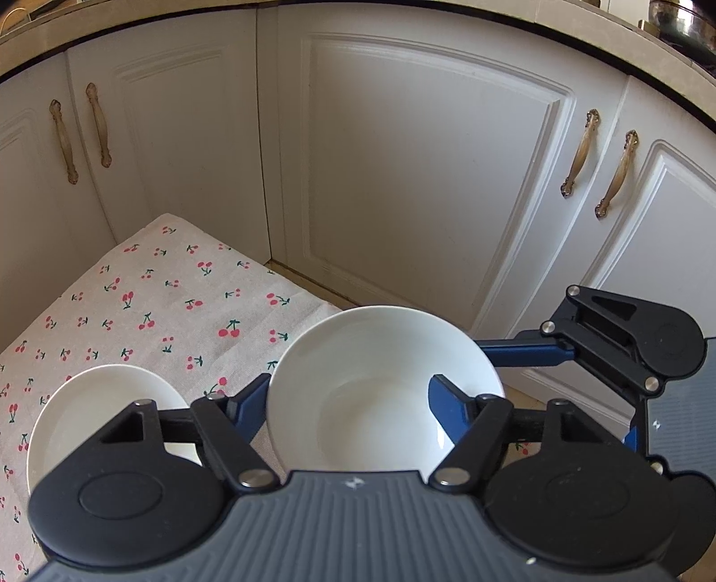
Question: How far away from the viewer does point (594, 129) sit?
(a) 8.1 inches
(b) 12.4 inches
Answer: (b)

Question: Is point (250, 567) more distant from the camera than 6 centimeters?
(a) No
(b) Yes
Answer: (a)

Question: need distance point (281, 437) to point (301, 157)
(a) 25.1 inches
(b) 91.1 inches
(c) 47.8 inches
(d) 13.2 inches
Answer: (a)

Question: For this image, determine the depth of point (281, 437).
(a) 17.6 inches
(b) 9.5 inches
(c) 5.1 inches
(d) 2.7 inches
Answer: (c)

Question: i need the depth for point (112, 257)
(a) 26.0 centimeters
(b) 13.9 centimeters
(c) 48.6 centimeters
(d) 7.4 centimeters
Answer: (a)

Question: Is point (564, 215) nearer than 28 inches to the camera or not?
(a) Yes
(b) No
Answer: (a)

